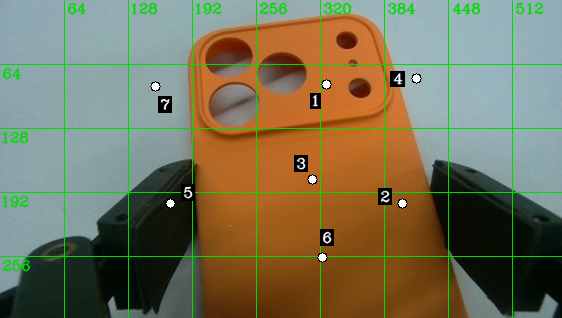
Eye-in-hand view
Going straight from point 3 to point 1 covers 3.0 cm.
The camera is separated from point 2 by 8.3 cm.
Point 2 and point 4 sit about 6.0 cm from each other.
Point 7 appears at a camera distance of 11.7 cm.
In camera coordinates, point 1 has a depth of 8.8 cm.
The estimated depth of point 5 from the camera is 7.2 cm.
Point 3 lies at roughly 8.5 cm from the camera.
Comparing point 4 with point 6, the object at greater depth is point 4.
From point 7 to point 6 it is 9.3 cm.
